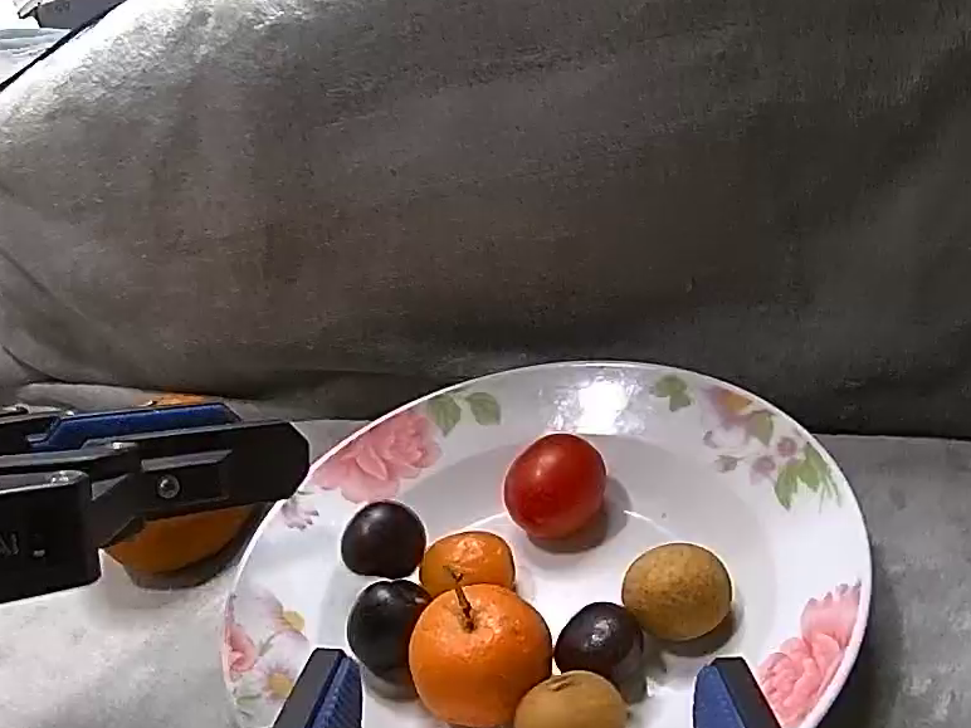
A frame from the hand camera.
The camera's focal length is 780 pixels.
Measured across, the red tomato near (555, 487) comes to 3.3 cm.
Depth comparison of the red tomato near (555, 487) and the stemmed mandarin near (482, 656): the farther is the red tomato.
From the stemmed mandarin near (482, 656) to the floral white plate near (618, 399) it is 11.4 cm.
